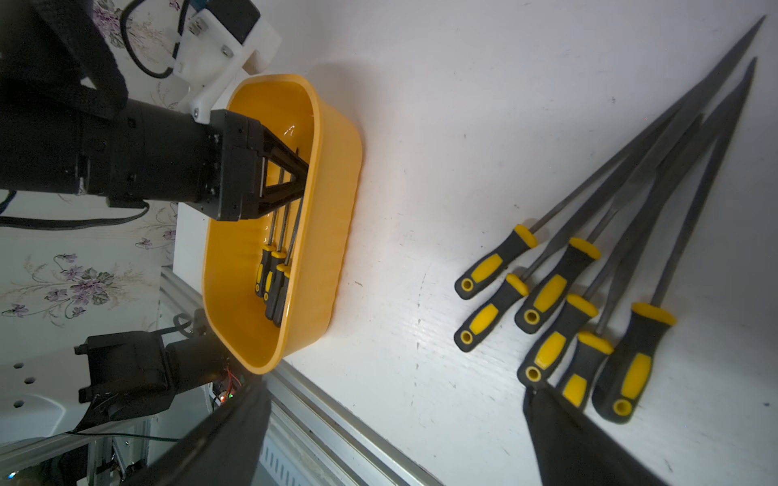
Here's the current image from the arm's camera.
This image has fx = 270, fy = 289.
Prompt: How far away from the viewer does the black-and-yellow handle at (622, 380) sit (millimeters)?
Response: 140 mm

Prompt: Determine if the black-and-yellow handle at (622, 380) is positioned left of the end effector. Reply YES or NO.
Response: NO

